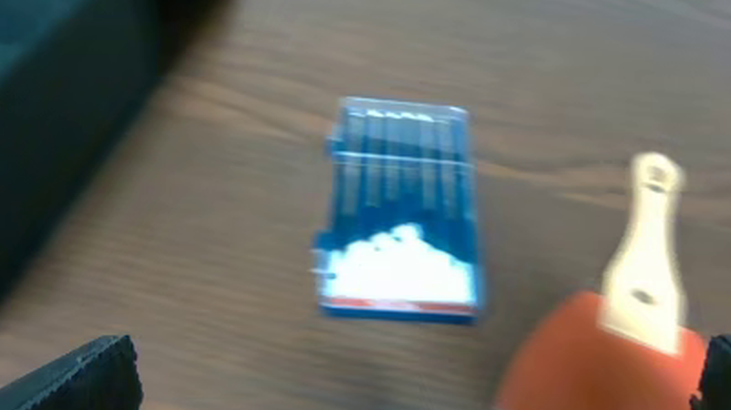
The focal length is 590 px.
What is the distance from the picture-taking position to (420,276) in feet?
0.917

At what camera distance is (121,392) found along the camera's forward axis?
9.6 centimetres

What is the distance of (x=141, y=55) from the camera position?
1.080 feet

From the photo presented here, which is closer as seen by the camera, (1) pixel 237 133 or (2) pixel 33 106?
(2) pixel 33 106

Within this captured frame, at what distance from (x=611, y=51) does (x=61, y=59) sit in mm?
355

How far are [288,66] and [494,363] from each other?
0.224 meters

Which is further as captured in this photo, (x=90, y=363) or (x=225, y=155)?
(x=225, y=155)

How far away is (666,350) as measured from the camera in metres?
0.245

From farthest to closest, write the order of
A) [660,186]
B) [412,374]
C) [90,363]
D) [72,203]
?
[660,186], [72,203], [412,374], [90,363]

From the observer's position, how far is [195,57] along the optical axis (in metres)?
0.374

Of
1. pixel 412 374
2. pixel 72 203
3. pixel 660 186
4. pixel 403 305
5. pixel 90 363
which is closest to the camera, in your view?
pixel 90 363

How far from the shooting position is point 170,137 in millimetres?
327

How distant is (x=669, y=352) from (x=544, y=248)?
0.076 metres

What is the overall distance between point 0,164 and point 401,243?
17.1 cm

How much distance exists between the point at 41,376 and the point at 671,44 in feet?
1.554

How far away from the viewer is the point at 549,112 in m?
0.367

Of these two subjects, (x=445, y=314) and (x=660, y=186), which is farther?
(x=660, y=186)

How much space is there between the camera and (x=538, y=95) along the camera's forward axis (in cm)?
37.8

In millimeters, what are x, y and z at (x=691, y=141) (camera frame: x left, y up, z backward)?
(-209, 41, -360)

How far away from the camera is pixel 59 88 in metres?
0.265

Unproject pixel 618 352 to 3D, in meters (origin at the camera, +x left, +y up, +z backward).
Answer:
(-0.107, -0.062, -0.243)

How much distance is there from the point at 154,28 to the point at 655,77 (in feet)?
1.093

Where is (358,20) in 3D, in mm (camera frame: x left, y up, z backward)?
(4, 131, -417)
